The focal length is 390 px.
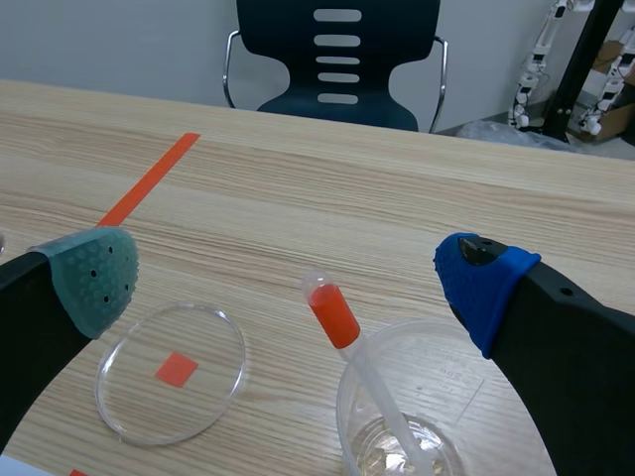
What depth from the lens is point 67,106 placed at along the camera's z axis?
0.49m

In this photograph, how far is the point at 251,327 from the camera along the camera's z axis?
26.9 centimetres

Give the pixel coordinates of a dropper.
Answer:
[334, 315]

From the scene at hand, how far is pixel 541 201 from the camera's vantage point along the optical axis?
1.117 feet

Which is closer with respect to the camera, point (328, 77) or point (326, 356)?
point (326, 356)

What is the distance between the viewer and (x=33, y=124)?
46.1cm

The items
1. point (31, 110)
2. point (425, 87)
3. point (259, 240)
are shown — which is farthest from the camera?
point (425, 87)

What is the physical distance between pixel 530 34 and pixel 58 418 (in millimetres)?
1562

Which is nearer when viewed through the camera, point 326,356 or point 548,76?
point 326,356

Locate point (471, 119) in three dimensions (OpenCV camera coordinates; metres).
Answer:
(0.565, -0.445, 1.476)

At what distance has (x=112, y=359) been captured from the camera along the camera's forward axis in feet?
0.84

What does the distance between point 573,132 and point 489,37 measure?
532 mm

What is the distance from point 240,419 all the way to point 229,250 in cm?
13.3

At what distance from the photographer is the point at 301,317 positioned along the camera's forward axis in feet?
0.90

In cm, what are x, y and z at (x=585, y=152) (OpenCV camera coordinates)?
(96.8, -30.9, 141.7)

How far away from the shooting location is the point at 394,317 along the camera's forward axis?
0.889ft

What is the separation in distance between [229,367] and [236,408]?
27 millimetres

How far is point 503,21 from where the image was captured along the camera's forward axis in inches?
48.09
